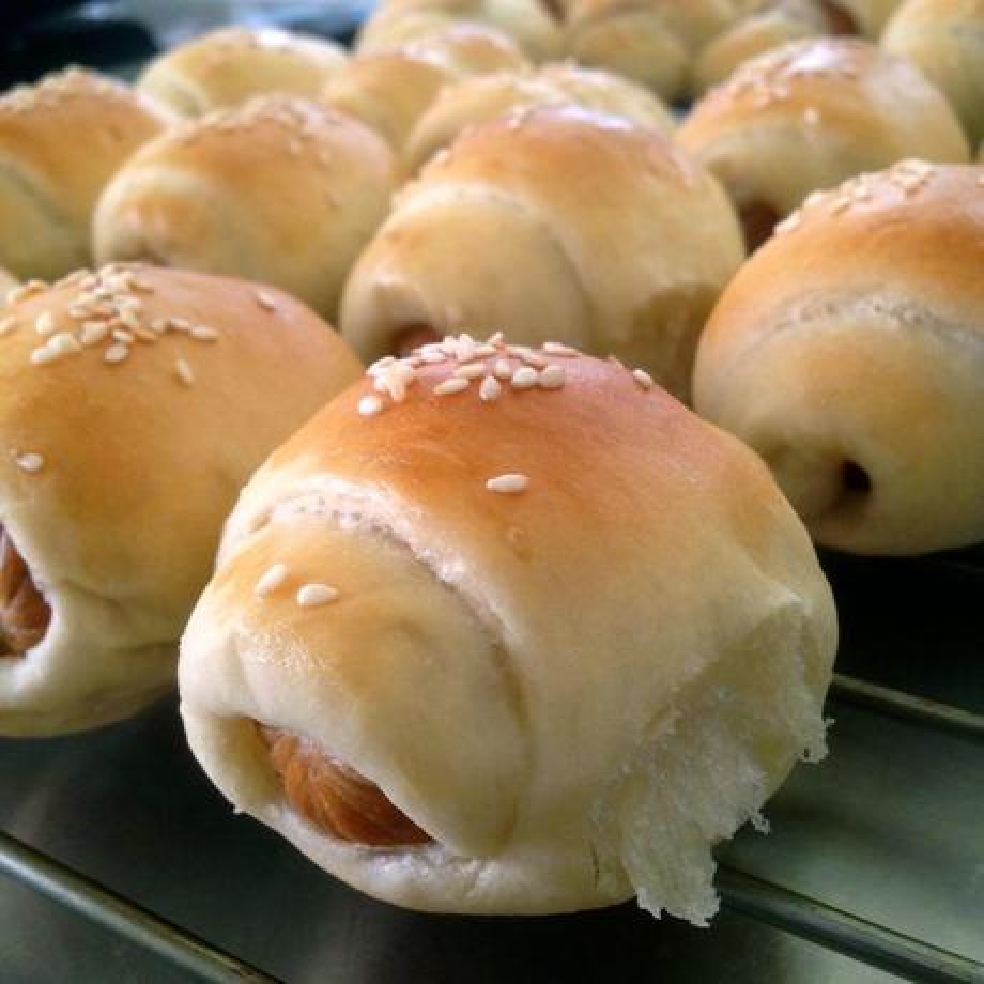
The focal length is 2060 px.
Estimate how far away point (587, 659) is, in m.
0.242
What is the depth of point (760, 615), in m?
0.253
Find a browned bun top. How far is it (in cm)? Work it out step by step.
Location: (253, 197)
Opposite edges: (97, 212), (394, 185)
Span in the image = √((394 − 97)² + (212 − 185)²) = 298 px
Real span ≈ 5.8 cm
Depth = focal length × real span / span in the image = 2060 × 5.8 / 298 = 40.1 cm
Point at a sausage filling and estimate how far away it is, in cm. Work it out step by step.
Location: (336, 794)
Opposite edges: (257, 732), (418, 843)
Span in the image = √((418 − 257)² + (843 − 732)²) = 196 px
Real span ≈ 2.4 cm
Depth = focal length × real span / span in the image = 2060 × 2.4 / 196 = 25.2 cm
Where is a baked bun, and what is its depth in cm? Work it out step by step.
Location: (508, 638)
Opposite edges: (187, 638), (828, 638)
Span in the image = 828 − 187 = 641 px
Real span ≈ 7.8 cm
Depth = focal length × real span / span in the image = 2060 × 7.8 / 641 = 25.1 cm
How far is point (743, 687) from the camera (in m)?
0.258
